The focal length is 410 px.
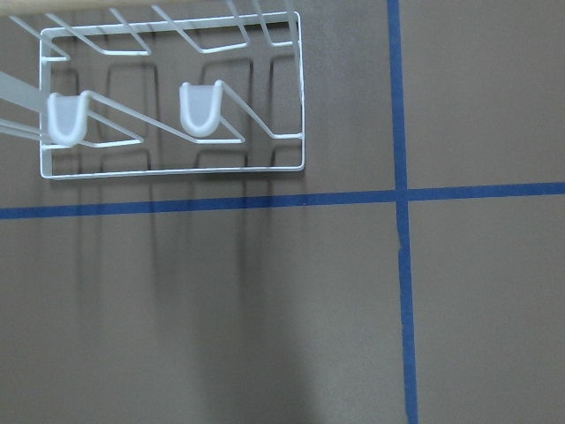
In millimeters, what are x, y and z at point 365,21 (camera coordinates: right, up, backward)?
(70, 162, -349)

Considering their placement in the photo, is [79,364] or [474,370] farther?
[79,364]

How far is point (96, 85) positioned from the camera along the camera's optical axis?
0.365m

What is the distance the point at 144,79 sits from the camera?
0.362 metres

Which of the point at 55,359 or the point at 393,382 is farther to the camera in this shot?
the point at 55,359

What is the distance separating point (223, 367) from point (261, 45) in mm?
280

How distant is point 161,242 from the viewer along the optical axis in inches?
14.06

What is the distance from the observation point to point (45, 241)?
0.365m

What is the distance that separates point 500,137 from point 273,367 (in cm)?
27.1

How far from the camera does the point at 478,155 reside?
0.338 meters

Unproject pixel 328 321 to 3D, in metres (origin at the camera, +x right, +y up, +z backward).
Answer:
(0.038, -0.094, -0.344)

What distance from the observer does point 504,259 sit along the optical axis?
335 millimetres

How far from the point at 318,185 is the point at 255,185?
5.4 centimetres

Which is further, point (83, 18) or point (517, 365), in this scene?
point (83, 18)

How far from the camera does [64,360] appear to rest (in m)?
0.360

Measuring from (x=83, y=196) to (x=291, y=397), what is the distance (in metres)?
0.252

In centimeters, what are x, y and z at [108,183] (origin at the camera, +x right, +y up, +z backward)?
(-15.6, 2.4, -36.2)

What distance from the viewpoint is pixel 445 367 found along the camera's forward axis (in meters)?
0.335

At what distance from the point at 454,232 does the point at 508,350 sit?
10.4 cm

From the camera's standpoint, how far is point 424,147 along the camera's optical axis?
13.47 inches

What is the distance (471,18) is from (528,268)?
0.700ft
